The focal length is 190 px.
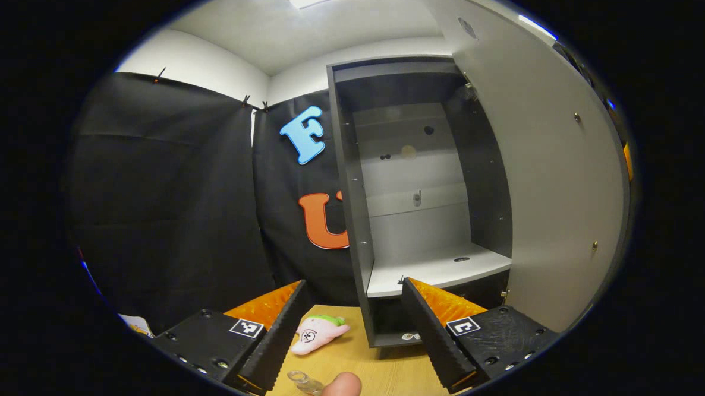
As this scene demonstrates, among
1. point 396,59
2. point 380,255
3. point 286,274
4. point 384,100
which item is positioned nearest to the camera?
point 396,59

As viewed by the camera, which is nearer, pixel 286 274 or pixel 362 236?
pixel 362 236

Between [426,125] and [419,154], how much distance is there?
13.1cm

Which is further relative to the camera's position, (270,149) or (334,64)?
(270,149)

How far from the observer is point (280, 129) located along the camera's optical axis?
93.1 centimetres

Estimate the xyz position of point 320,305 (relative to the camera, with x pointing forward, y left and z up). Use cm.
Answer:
(76.0, 16.1, -58.7)

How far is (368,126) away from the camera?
65.4cm

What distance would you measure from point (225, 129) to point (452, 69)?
1.00 metres

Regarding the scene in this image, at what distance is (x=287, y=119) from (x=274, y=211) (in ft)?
1.90

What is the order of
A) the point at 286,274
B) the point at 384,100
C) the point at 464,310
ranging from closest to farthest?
1. the point at 464,310
2. the point at 384,100
3. the point at 286,274

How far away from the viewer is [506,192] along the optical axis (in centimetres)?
32.2

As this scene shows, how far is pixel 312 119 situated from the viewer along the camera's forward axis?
0.90m

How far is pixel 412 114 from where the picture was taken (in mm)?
612

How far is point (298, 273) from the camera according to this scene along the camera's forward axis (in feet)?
2.70

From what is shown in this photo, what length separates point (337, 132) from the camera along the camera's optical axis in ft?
1.15

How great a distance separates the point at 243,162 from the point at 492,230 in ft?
3.56

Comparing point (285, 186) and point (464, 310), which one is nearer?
point (464, 310)

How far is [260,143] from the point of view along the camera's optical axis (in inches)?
36.51

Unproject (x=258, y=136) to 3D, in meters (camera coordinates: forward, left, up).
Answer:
(0.936, 0.543, 0.403)

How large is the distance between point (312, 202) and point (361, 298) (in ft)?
1.88

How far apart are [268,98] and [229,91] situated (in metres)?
0.50

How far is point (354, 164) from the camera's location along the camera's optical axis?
0.47 meters

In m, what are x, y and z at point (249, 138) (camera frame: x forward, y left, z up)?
(0.892, 0.576, 0.379)
